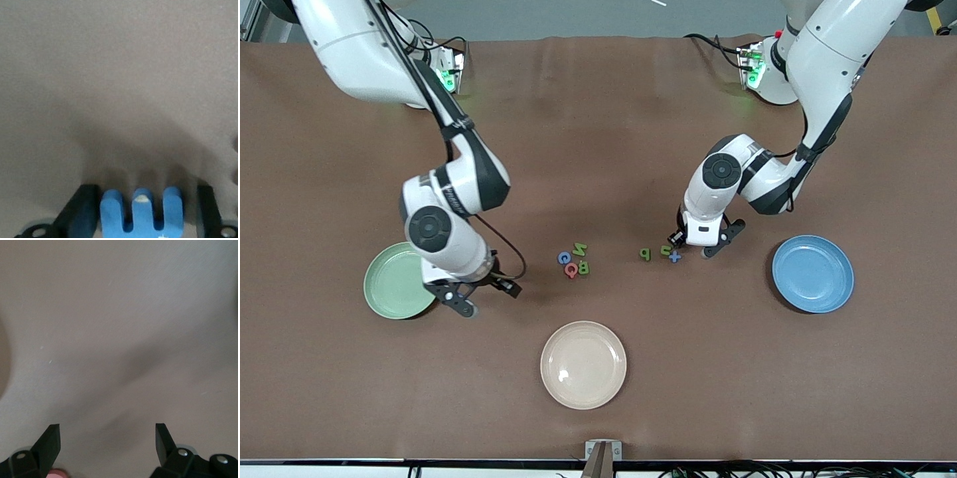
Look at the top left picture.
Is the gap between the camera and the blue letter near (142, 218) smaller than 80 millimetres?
no
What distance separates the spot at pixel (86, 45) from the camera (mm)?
From the lens, the spot at pixel (86, 45) is about 142 millimetres away.
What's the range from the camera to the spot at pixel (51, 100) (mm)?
Judging by eye, the spot at pixel (51, 100) is 150 millimetres from the camera.
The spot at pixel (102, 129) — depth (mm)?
Judging by eye, the spot at pixel (102, 129) is 151 millimetres from the camera.
